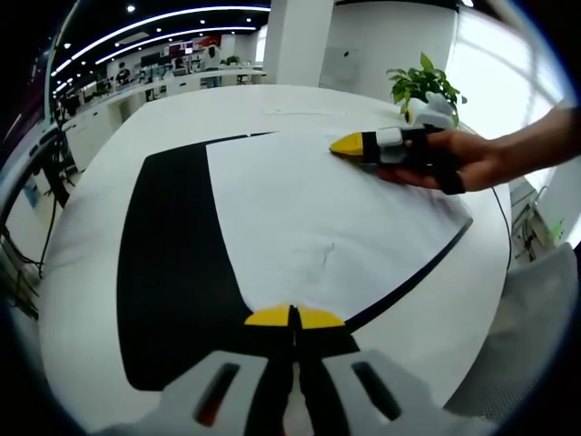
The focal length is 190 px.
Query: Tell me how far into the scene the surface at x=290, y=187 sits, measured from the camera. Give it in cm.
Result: 20.8
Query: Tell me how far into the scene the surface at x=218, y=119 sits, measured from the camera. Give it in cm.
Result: 36.8
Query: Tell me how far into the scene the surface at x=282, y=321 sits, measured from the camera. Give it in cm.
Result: 9.0
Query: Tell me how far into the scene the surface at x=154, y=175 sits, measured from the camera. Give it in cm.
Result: 20.7
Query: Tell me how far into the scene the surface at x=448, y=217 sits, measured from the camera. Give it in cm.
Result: 20.4
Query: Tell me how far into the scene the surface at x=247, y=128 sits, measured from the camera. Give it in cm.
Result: 33.2
